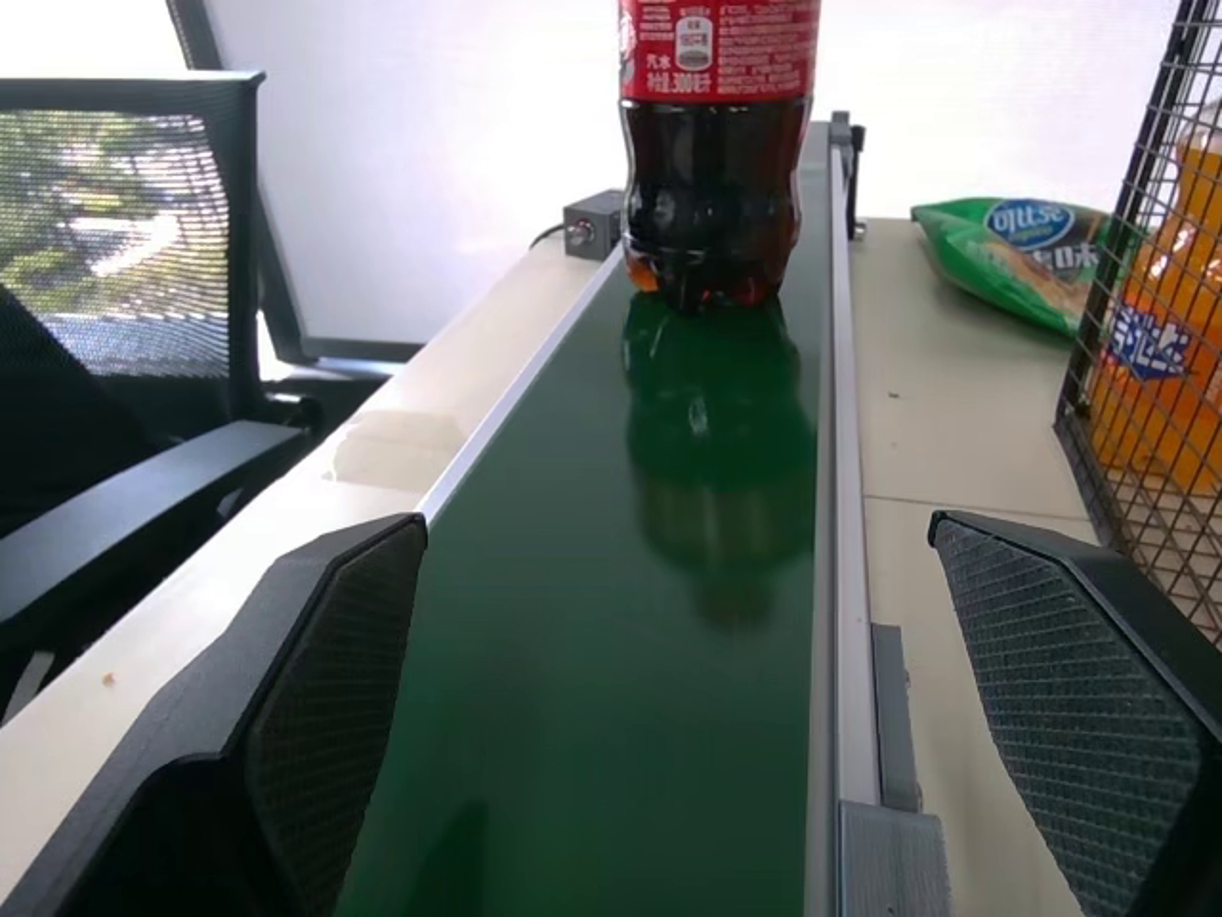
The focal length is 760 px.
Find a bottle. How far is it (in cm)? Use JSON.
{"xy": [715, 71], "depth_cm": 21.8}
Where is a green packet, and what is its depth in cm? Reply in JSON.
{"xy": [1051, 266], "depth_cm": 44.8}
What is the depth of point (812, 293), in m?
0.269
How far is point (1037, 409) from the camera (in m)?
0.336
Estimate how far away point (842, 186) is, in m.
0.415
